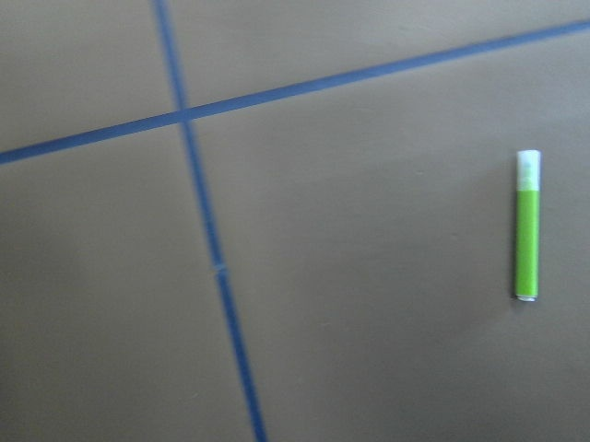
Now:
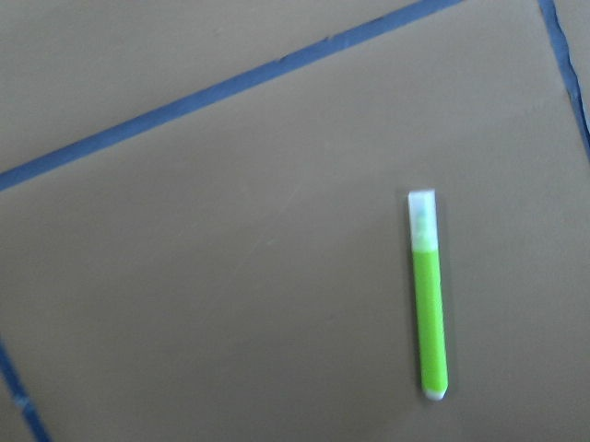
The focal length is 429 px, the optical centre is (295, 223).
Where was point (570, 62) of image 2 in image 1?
out of view
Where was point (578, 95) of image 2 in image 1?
out of view
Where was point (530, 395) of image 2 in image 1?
out of view
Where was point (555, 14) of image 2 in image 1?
out of view
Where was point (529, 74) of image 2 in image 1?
out of view
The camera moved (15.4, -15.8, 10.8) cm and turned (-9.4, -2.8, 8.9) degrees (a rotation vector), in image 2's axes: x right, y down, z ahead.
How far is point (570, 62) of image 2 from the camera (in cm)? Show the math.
In image 1: out of view, so can't triangulate
Depth ≈ 24.9 cm
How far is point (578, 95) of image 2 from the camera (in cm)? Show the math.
In image 1: out of view, so can't triangulate
Depth ≈ 25.1 cm
